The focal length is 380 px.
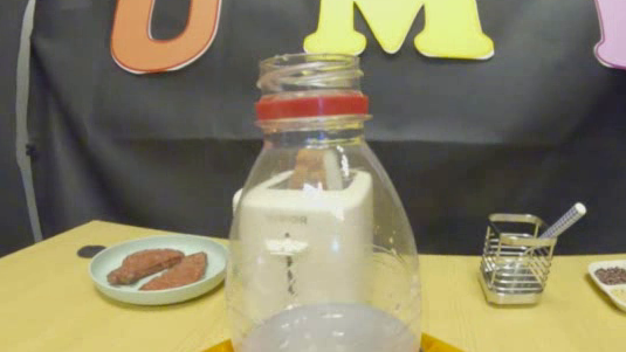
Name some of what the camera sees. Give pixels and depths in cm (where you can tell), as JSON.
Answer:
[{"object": "white toaster", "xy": [308, 226], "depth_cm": 9.3}, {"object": "green plate", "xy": [160, 270], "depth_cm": 49.6}, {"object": "wire basket", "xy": [513, 260]}, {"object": "wooden table", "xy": [0, 344]}, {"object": "clear glass bottle", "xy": [328, 284]}]

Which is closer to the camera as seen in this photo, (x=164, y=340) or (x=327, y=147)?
(x=327, y=147)

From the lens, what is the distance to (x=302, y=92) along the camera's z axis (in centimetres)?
9.8

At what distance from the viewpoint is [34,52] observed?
79.1cm

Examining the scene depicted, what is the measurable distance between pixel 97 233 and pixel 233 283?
71.5 cm

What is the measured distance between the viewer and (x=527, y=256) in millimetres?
396

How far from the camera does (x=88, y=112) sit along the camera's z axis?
77.8cm

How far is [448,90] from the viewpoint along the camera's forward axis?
0.608 metres

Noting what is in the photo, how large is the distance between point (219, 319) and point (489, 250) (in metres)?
0.346

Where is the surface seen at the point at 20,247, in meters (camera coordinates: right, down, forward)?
(-0.789, 0.205, 0.792)

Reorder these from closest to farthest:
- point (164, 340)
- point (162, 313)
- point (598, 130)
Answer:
point (164, 340), point (162, 313), point (598, 130)

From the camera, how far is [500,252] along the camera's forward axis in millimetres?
415

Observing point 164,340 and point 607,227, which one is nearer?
point 164,340

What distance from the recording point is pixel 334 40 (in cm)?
64.8

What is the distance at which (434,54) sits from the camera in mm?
610

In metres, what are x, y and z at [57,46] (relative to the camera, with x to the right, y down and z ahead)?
(-0.665, -0.395, 0.783)

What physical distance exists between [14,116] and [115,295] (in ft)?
2.482

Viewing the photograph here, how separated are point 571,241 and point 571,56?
0.392 meters
